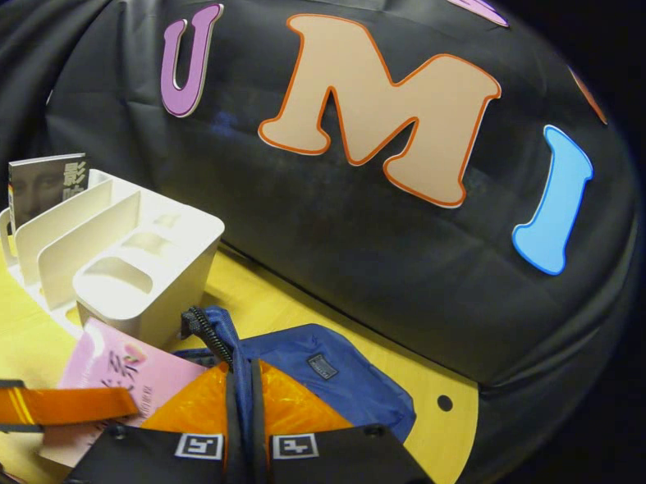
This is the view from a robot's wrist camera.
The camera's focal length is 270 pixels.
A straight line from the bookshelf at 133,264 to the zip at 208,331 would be 8.0 in long.
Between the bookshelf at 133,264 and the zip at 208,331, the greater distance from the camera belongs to the bookshelf.
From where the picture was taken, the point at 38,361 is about 6.0 in away.
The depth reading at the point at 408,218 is 17.6 in.
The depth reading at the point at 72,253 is 10.2 in.
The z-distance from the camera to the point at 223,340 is 5.2 in.
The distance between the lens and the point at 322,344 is 15.9 in.
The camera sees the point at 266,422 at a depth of 3.0 in.
